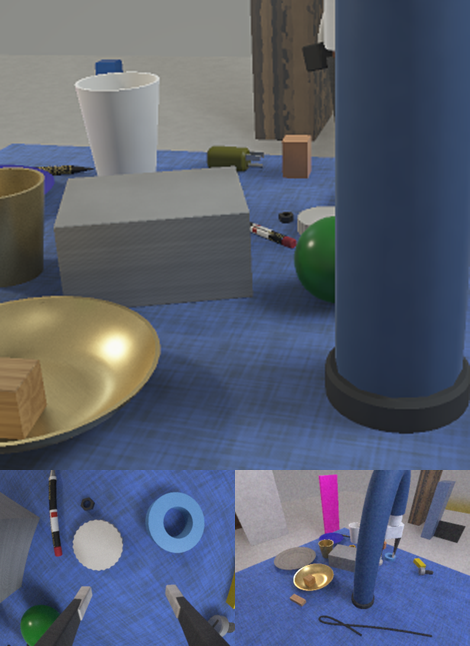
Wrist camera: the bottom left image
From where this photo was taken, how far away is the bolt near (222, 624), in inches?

Looks like 5.3 in.

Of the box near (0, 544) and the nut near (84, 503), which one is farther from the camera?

That would be the nut.

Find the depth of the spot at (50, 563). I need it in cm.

Estimated at 15.5 cm.

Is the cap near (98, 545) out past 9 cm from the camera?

yes

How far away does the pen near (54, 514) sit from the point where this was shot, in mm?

It's 131 mm away.

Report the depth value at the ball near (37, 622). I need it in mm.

I'd say 122 mm.

